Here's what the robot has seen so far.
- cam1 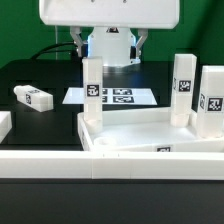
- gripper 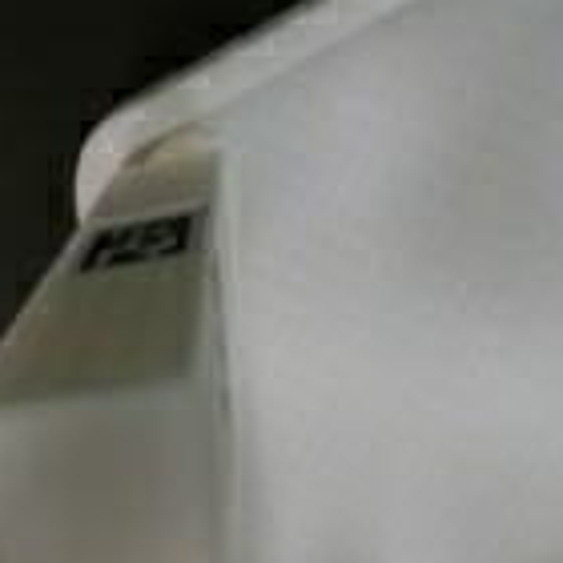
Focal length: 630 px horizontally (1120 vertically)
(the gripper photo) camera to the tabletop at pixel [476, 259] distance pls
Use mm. 211
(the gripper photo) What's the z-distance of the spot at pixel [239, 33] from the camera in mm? 200
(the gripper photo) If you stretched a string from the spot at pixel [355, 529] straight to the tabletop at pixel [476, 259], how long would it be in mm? 66
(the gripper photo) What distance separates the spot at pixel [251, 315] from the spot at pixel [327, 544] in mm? 55
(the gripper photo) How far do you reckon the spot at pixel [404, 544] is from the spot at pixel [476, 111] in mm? 87
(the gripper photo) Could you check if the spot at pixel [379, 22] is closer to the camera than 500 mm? Yes.
